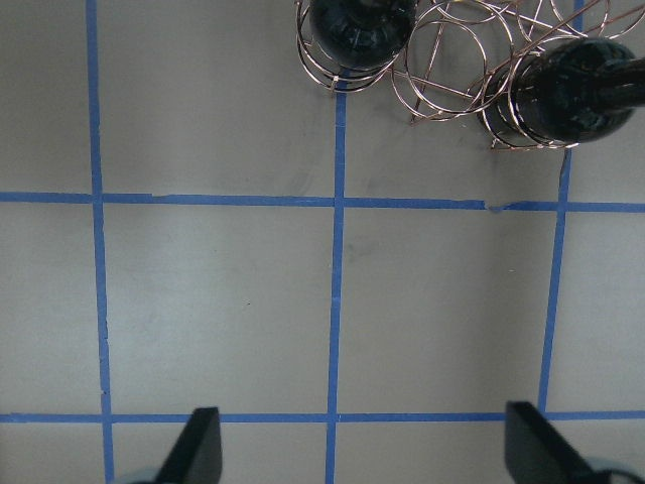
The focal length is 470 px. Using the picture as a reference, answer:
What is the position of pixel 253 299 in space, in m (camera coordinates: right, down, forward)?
(-0.079, 0.064, 0.490)

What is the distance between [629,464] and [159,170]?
62.6 cm

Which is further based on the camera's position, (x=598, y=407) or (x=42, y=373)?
(x=598, y=407)

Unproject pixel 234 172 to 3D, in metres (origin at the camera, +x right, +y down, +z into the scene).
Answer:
(-0.095, -0.067, 0.470)

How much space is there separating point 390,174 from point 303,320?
17.8 centimetres

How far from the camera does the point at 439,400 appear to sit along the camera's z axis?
1.702 feet

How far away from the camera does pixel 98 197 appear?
0.47m

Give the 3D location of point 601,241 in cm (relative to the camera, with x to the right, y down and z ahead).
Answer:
(29.4, 0.3, 50.1)

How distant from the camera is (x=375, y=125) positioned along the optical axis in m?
0.47

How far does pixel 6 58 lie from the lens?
44.2 centimetres

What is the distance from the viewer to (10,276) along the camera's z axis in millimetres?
473

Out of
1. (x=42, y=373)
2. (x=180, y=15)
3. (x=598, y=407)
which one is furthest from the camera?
(x=598, y=407)

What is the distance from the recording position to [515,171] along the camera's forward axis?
0.48 metres

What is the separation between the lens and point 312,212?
48.0cm

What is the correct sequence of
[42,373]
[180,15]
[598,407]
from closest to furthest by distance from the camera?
[180,15]
[42,373]
[598,407]

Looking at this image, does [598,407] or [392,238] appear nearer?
[392,238]

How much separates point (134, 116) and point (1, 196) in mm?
156

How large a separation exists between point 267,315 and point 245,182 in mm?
141

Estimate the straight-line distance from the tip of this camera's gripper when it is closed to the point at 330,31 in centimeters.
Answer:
24.0

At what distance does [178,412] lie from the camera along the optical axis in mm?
505

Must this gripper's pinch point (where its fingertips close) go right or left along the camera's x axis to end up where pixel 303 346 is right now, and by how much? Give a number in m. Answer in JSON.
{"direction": "left", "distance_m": 0.037}

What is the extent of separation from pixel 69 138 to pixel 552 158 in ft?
1.60

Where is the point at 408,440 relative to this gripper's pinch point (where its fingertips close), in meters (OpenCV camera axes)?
(0.079, 0.166, 0.364)

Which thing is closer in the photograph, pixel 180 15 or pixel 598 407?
pixel 180 15

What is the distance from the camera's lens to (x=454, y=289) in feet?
1.64

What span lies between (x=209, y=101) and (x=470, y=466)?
49.1 cm

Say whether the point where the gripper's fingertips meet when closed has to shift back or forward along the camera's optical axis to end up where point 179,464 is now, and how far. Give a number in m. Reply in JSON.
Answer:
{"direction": "back", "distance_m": 0.048}
